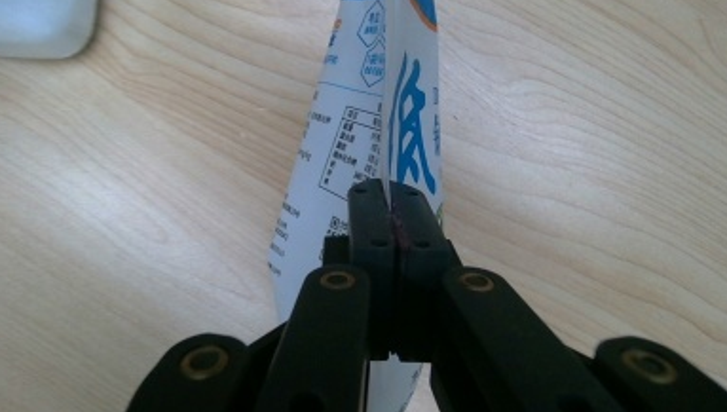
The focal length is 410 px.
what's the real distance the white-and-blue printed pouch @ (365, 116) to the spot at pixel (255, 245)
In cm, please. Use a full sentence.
The actual distance between the white-and-blue printed pouch @ (365, 116) and the spot at pixel (255, 245) is close to 9 cm.

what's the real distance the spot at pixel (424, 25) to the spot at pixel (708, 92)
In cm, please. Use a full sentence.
The actual distance between the spot at pixel (424, 25) and the spot at pixel (708, 92) is close to 17 cm.

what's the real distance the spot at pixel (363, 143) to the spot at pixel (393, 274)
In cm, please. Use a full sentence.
The actual distance between the spot at pixel (363, 143) and the spot at pixel (393, 274) is close to 7 cm.

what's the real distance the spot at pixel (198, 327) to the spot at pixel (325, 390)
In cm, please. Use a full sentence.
The actual distance between the spot at pixel (198, 327) and the spot at pixel (325, 390) is close to 17 cm.

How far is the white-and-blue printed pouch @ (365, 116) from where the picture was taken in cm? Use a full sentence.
From the viewpoint of this photo, the white-and-blue printed pouch @ (365, 116) is 14 cm away.

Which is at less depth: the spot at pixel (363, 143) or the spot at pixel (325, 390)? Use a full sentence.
Comparing the spot at pixel (363, 143) with the spot at pixel (325, 390), the nearer to the camera is the spot at pixel (325, 390).

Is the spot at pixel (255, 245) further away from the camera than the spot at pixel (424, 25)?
Yes

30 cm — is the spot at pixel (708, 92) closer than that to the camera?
Yes

